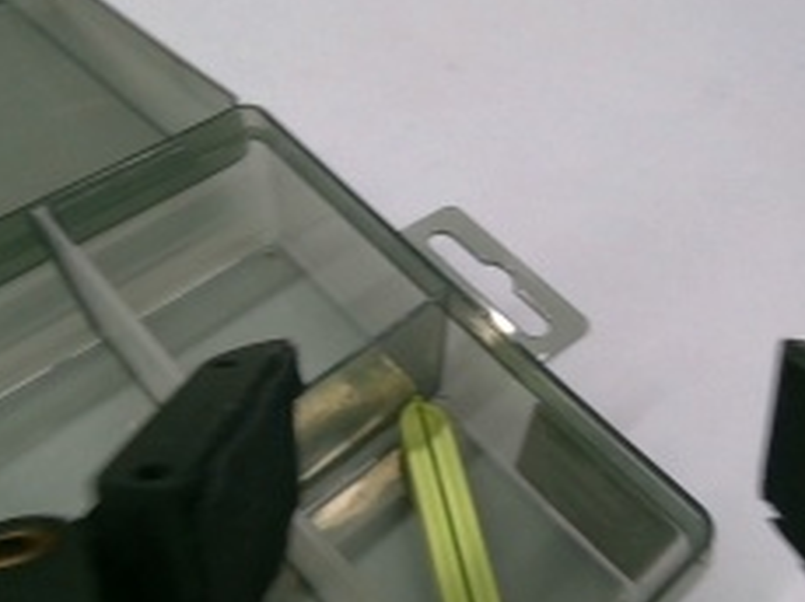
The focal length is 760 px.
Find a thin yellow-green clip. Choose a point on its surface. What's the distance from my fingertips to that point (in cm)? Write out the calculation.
Where the fingertips would meet: at (552, 435), depth ≈ 11.2 cm
Thin yellow-green clip: at (428, 439), depth ≈ 16.0 cm
Ahead = object depth - fingertip depth = 16.0 - 11.2 = 4.8 cm
Right of the fingertips ≈ -2.1 cm
Down from the fingertips ≈ 0.4 cm
Distance = sqrt(ahead^2 + right^2 + down^2) = sqrt(4.8^2 + (-2.1)^2 + 0.4^2) = 5.3 cm
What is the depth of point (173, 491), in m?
0.066
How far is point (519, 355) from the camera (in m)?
0.136
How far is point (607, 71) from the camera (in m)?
0.242
